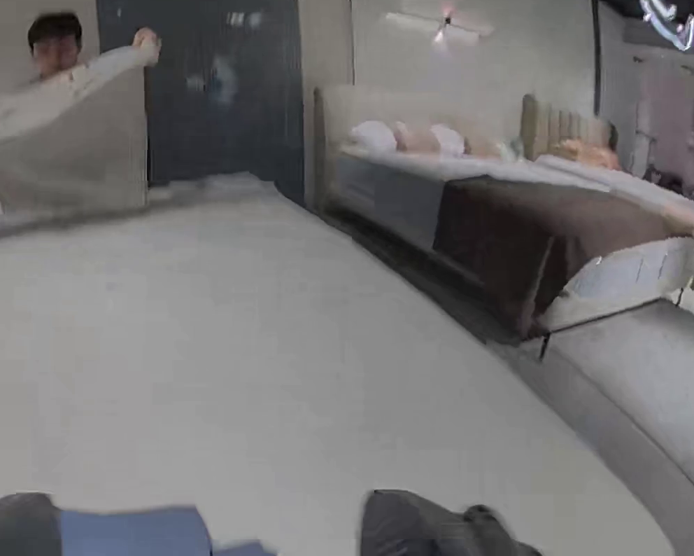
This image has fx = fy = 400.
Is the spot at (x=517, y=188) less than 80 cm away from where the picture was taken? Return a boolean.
false
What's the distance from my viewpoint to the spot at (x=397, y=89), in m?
3.161 m
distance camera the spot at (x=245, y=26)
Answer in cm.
251.5 cm
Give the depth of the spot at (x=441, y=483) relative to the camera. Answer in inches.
11.7 in
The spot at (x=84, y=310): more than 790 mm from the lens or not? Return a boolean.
false
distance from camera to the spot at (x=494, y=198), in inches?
61.6 in
